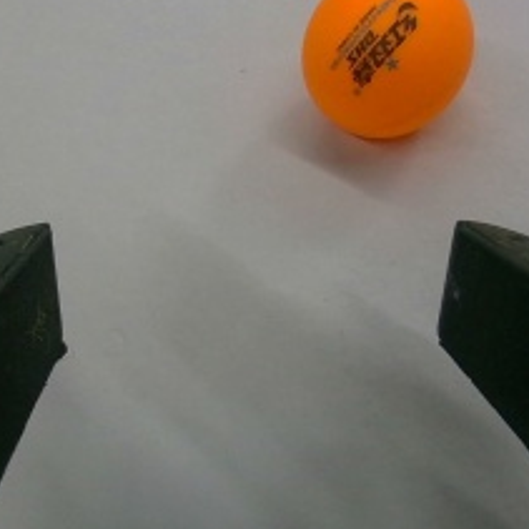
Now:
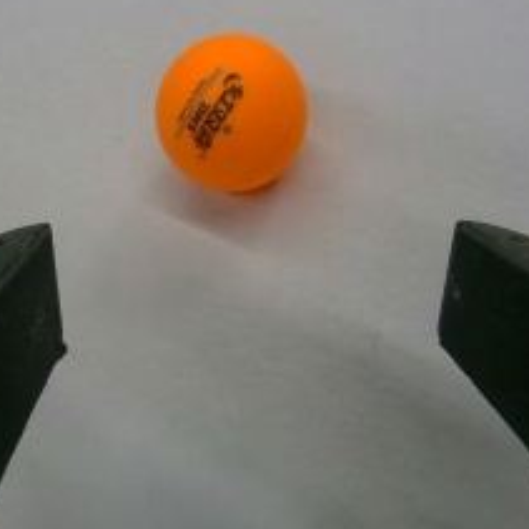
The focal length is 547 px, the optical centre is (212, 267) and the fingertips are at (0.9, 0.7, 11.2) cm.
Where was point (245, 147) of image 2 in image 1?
[400, 88]
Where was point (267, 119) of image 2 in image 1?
[429, 60]
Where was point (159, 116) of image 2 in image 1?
[308, 42]
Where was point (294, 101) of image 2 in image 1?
[461, 44]
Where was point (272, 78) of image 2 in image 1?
[443, 15]
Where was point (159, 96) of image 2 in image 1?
[313, 19]
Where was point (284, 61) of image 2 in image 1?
out of view
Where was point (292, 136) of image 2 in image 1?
[450, 84]
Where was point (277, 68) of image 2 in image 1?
[450, 5]
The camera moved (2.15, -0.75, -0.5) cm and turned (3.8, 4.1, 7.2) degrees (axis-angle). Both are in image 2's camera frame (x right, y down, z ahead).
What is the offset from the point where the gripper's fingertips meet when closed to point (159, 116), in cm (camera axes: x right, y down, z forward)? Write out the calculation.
Match in image 1: (308, 42)
Lens distortion: small
Without the rotation = (308, 42) rotated by (-3.8, -4.1, -7.2) degrees = (241, 77)
Disparity in x = 241 − 159 = 82 px
Pixels from centre = 241 − 212 = 29 px
Depth = (focal length × move right − pixels from centre × move ahead) / disparity = (547 × 2.15 − 29 × (-0.5)) / 82 = (1176.05 − (-14.5)) / 82 = 1190.55 / 82 = 14.5 cm
Right of the camera = (x − centre x) × depth / focal length = (159 − 212) × 14.5 / 547 = -1.4 cm
Down from the camera = (y − centre y) × depth / focal length = (116 − 267) × 14.5 / 547 = -4.0 cm
From the fingertips = (right, down, depth) − fingertips = (-1.4, -4.0, 14.5) − (0.9, 0.7, 11.2) = (-2.3, -4.7, 3.3) cm
Between the fingers? no
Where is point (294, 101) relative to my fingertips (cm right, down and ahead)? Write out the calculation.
Match in image 1: (461, 44)
Lens distortion: small
Without the rotation = (461, 44) rotated by (-3.8, -4.1, -7.2) degrees = (384, 65)
Disparity in x = 384 − 294 = 90 px
Pixels from centre = 384 − 212 = 172 px
Depth = (focal length × move right − pixels from centre × move ahead) / disparity = (547 × 2.15 − 172 × (-0.5)) / 90 = (1176.05 − (-86)) / 90 = 1262.05 / 90 = 14.0 cm
Right of the camera = (x − centre x) × depth / focal length = (294 − 212) × 14.0 / 547 = 2.1 cm
Down from the camera = (y − centre y) × depth / focal length = (101 − 267) × 14.0 / 547 = -4.2 cm
From the fingertips = (right, down, depth) − fingertips = (2.1, -4.2, 14.0) − (0.9, 0.7, 11.2) = (1.2, -4.9, 2.8) cm
Between the fingers? no
